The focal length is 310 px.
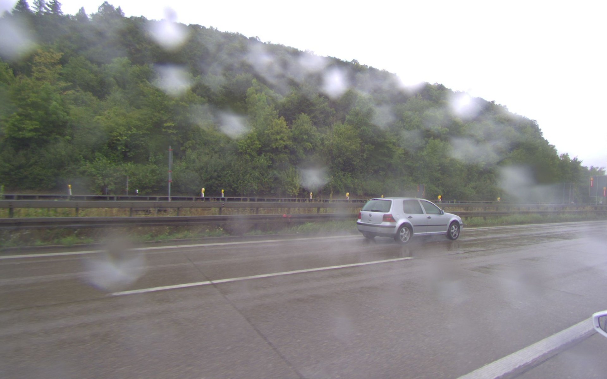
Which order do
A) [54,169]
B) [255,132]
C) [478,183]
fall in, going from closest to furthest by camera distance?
[54,169], [255,132], [478,183]

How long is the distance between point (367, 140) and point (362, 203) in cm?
4115

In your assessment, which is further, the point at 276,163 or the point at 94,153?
the point at 276,163

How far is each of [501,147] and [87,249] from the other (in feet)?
264

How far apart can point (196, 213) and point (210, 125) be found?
31615 millimetres

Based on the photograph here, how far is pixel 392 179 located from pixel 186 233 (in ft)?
149

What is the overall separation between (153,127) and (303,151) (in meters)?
18.4

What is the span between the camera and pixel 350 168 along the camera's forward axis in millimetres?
46884

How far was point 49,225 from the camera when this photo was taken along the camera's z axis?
8187 millimetres

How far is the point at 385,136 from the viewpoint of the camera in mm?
49315

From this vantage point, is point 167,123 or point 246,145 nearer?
point 167,123

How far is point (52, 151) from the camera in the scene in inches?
1049

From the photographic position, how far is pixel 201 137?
124 ft

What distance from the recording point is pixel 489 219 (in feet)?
59.4

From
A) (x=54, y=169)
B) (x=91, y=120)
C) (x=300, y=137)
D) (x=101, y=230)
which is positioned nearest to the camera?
(x=101, y=230)

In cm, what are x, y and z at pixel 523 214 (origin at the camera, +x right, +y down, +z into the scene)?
(1403, 141, 2006)

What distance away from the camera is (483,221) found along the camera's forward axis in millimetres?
18086

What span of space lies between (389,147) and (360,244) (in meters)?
43.4

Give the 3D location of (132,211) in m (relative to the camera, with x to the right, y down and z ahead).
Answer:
(-5.34, 0.59, 9.61)

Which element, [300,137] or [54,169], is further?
[300,137]

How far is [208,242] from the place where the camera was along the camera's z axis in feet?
32.7

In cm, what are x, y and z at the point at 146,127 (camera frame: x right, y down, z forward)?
(-1758, -687, 3427)

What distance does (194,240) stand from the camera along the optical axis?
939 centimetres
